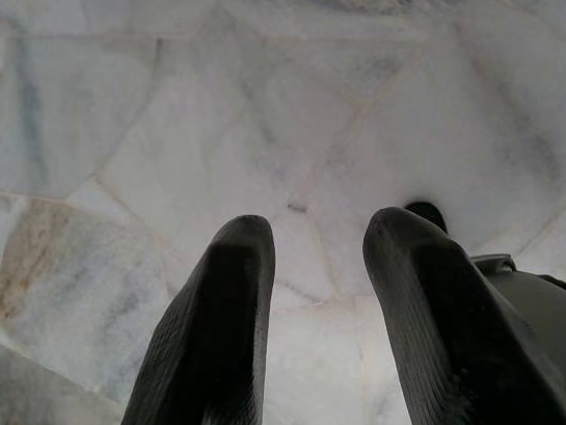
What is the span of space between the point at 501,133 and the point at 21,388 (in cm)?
99.1

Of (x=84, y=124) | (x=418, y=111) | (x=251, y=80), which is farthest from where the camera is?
(x=84, y=124)

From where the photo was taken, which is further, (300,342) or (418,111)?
(300,342)

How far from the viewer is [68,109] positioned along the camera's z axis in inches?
31.95

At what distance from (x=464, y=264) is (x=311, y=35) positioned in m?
0.65

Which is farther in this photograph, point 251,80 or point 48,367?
point 48,367

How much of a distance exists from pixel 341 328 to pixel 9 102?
78.3 centimetres

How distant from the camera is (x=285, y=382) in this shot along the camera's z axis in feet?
2.34

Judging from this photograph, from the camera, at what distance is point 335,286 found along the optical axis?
2.224ft

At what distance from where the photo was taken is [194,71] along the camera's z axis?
72.4cm

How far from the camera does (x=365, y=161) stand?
65.3 cm

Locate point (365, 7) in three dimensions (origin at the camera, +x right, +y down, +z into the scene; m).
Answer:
(0.126, -0.316, 0.639)

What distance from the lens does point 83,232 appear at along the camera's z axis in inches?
31.54

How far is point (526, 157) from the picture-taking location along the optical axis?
0.60 meters

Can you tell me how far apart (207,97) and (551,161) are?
21.38 inches

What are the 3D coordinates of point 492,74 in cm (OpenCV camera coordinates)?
(30.4, -20.1, 60.1)

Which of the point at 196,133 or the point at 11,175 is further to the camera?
the point at 11,175

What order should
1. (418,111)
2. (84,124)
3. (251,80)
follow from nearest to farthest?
(418,111) → (251,80) → (84,124)

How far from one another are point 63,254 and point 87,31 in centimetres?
42.6

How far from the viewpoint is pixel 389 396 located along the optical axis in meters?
0.67

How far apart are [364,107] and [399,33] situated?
0.12 m

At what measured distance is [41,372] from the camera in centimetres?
84.5

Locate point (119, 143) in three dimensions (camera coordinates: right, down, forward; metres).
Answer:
(-0.298, -0.126, 0.774)
